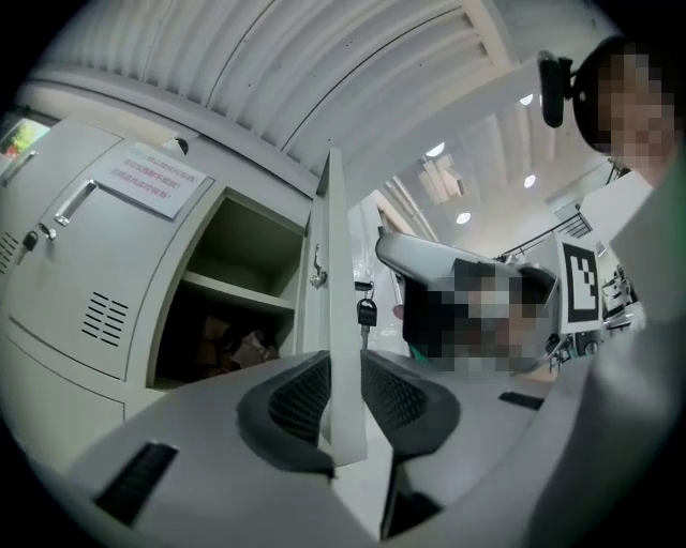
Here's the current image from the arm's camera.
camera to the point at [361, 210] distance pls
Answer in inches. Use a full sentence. The range from the camera to the point at [361, 210] is 81.1 in.
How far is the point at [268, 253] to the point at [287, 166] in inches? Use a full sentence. From the point at [268, 253] to the point at [287, 166] it is 37.6 in.
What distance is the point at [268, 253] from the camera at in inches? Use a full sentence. From the look of it, the point at [268, 253] is 20.5 in from the camera.
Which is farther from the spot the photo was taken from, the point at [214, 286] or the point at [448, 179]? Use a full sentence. Measured from the camera, the farther of the point at [214, 286] and the point at [448, 179] is the point at [448, 179].
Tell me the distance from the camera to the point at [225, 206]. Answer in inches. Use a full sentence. The point at [225, 206] appears at a camera distance of 13.5 in.
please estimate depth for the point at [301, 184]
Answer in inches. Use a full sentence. From the viewpoint of this photo, the point at [301, 184] is 46.7 in away.
